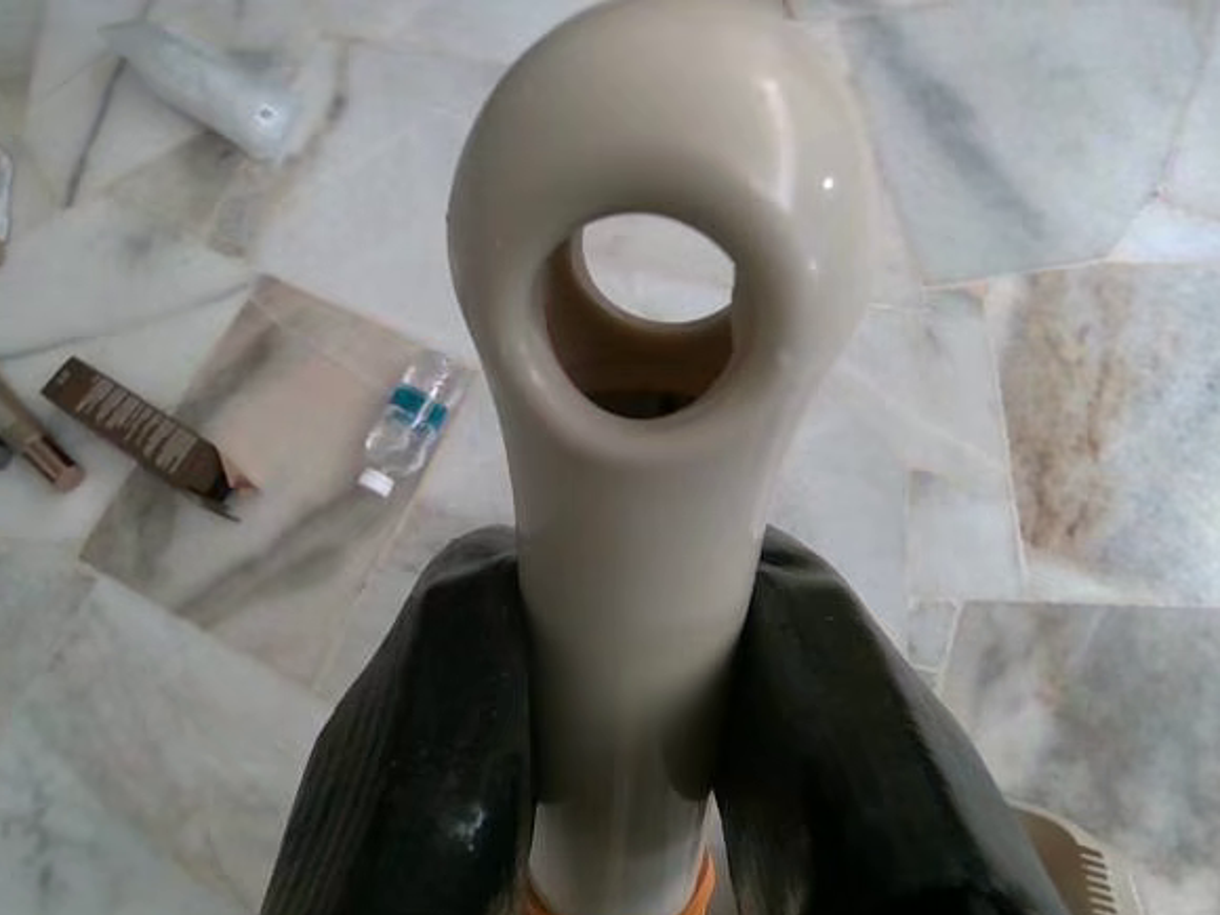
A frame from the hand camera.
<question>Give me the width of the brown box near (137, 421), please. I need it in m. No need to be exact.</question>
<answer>I'd say 0.05 m.</answer>
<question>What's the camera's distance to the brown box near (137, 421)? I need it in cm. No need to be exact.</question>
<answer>The camera is 73 cm from the brown box near (137, 421).</answer>
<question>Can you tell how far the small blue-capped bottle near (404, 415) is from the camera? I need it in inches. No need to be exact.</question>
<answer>Roughly 28 in.</answer>
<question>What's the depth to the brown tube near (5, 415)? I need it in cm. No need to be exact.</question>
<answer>Roughly 76 cm from the viewpoint.</answer>
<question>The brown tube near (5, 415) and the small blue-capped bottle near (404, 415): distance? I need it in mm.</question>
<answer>About 369 mm.</answer>
